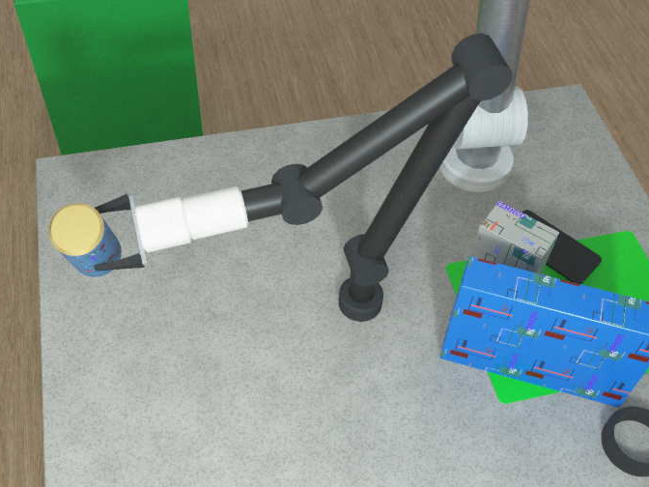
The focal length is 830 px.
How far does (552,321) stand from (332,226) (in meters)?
0.452

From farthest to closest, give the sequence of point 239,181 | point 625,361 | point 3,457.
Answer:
point 3,457
point 239,181
point 625,361

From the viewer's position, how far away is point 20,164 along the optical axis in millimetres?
2620

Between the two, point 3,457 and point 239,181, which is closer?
point 239,181

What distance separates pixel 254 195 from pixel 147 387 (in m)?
0.385

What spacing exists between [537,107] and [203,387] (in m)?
0.871

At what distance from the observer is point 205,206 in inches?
40.93

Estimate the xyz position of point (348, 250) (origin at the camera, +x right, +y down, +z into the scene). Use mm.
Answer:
(36, 11, 1250)

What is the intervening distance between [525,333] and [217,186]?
0.618 metres

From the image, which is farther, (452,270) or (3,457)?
(3,457)

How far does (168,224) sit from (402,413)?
1.524 feet

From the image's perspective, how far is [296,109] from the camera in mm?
2814

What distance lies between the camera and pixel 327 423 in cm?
122.7

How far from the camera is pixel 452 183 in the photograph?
4.961ft

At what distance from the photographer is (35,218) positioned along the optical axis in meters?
2.493

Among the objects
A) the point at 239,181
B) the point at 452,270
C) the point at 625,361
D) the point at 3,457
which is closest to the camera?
the point at 625,361

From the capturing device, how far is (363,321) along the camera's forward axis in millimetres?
1330

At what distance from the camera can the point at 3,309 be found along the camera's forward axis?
7.541 feet

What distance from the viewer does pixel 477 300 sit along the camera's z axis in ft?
3.776

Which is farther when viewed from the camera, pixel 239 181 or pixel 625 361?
pixel 239 181

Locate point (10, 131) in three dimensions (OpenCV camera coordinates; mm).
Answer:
(-1030, -365, 2704)

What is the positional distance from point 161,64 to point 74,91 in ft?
0.838

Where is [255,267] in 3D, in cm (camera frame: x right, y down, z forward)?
(-11.6, 4.0, 139.1)
